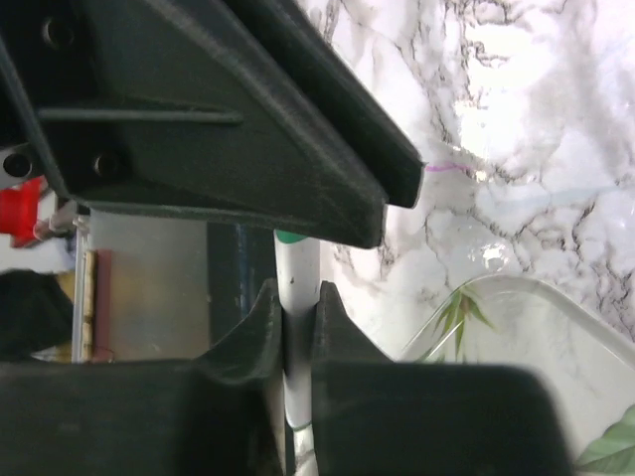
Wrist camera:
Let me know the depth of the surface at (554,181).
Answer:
approximately 8.8 inches
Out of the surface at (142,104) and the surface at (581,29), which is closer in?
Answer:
the surface at (142,104)
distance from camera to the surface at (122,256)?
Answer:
approximately 24.0 inches
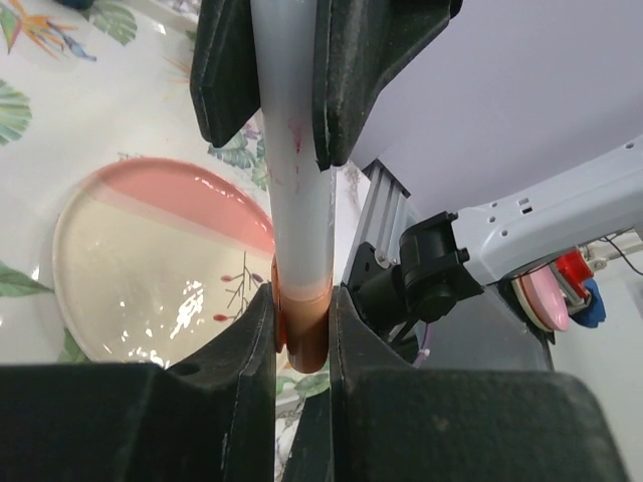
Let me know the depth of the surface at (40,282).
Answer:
approximately 9.6 inches
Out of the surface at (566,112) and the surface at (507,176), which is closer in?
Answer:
the surface at (566,112)
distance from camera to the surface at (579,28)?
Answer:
approximately 19.4 inches
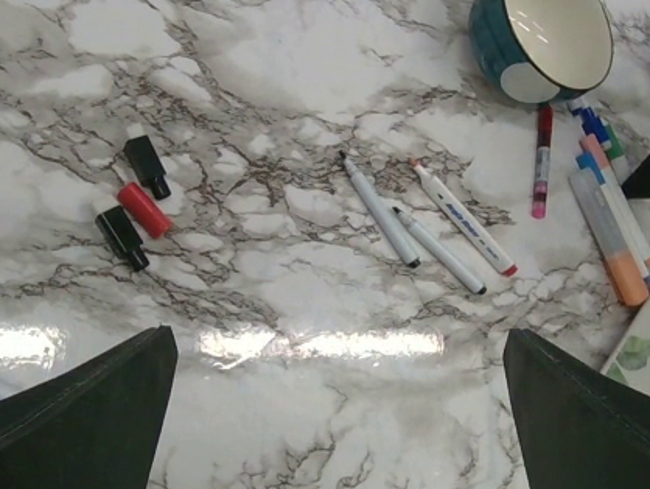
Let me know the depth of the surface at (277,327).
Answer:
approximately 13.7 inches
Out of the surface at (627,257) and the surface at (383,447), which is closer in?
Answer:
the surface at (383,447)
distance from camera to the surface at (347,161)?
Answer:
approximately 15.5 inches
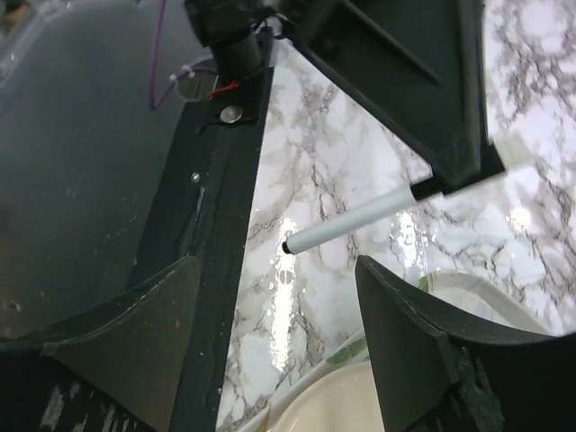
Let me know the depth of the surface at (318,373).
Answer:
approximately 11.2 inches
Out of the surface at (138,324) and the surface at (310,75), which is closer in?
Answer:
the surface at (138,324)
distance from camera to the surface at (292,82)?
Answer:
approximately 19.1 inches
